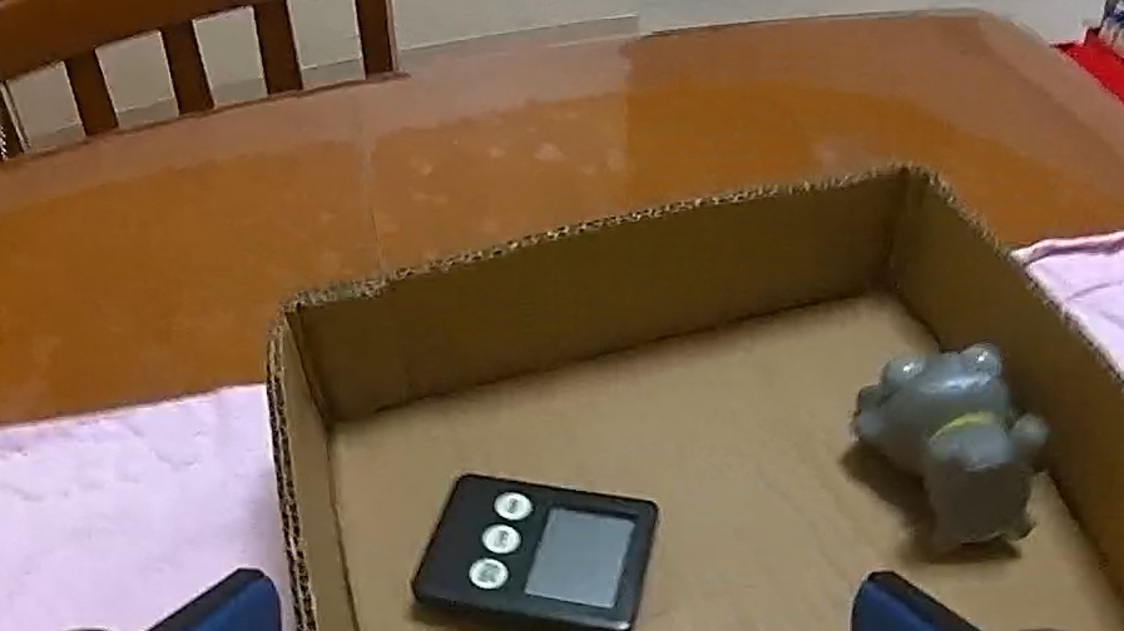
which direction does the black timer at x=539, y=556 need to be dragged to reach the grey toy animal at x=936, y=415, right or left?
Right.

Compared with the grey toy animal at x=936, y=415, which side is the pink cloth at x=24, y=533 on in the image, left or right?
Left.

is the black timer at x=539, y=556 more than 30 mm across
Yep.

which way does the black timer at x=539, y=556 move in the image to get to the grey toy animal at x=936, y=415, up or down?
Up.

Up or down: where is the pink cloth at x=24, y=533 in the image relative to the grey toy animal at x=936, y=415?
Down.

